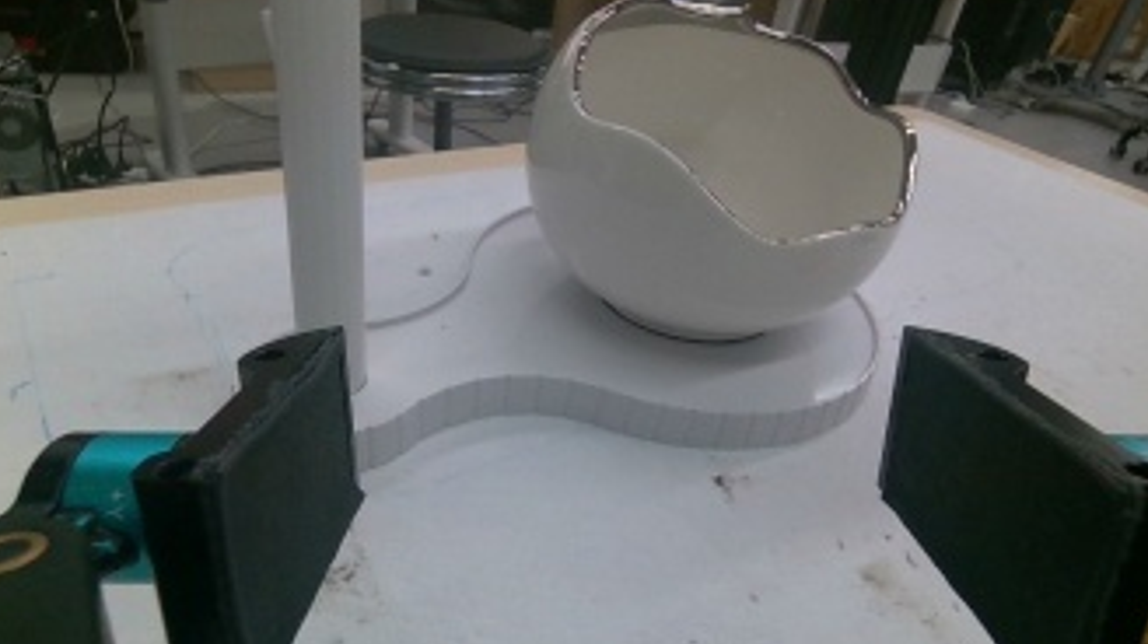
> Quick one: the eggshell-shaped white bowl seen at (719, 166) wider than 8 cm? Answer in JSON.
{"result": true}
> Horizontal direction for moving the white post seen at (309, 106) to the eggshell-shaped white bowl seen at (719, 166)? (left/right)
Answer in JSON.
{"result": "right"}
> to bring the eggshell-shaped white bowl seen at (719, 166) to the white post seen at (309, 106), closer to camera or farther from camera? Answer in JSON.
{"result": "closer"}
